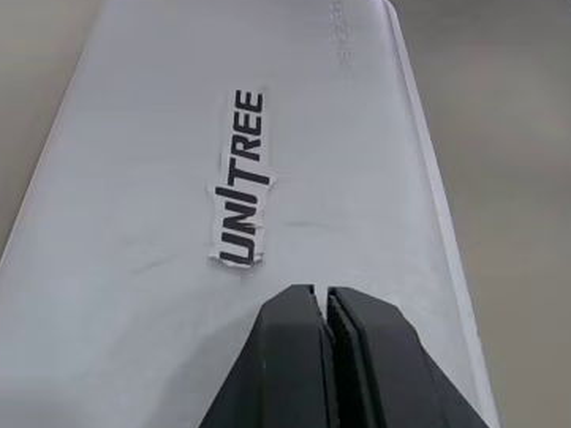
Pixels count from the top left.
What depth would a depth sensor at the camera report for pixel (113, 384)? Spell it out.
ten centimetres

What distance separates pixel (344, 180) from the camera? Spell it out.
fourteen centimetres

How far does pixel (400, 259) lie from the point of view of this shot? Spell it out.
twelve centimetres

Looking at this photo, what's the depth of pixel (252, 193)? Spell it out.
thirteen centimetres

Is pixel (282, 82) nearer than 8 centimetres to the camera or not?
no

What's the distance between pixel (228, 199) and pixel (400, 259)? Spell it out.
four centimetres

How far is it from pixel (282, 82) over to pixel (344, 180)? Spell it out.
four centimetres

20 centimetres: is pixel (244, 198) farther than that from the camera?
no

